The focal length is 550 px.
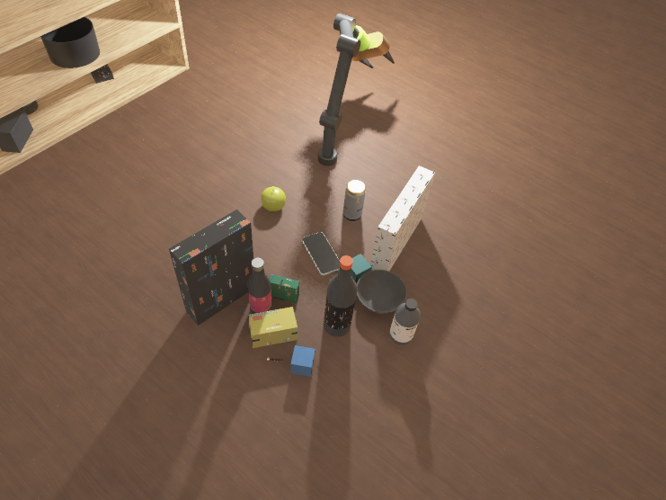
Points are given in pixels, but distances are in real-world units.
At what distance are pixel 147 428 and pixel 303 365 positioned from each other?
404 mm

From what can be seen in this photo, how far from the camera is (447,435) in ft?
4.479

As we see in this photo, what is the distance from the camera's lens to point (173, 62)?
7.210ft

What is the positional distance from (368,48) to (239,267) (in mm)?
948

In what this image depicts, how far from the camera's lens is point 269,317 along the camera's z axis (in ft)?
4.769

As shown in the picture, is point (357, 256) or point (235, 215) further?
point (357, 256)

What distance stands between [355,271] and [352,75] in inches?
40.15

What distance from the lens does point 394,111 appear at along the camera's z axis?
2122 mm

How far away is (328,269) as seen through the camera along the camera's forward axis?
163.8 centimetres

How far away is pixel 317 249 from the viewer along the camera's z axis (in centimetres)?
168.1

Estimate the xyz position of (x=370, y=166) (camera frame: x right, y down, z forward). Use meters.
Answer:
(0.132, -0.290, 1.929)

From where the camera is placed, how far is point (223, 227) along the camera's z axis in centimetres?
134.7

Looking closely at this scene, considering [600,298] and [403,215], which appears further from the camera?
[600,298]

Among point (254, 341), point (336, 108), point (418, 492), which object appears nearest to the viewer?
point (418, 492)

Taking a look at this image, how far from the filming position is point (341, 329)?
4.860 feet

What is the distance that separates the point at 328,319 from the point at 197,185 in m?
0.691

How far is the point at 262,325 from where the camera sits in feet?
4.722

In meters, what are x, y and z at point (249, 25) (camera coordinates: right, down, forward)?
(-0.367, -0.984, 2.421)

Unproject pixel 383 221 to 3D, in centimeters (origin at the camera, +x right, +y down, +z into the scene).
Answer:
(13.6, -7.7, 149.9)

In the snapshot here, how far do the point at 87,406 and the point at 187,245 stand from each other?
47.4 cm

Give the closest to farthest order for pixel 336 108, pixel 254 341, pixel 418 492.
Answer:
pixel 418 492 → pixel 254 341 → pixel 336 108

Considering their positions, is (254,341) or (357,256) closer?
(254,341)

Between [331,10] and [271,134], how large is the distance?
35.35 inches
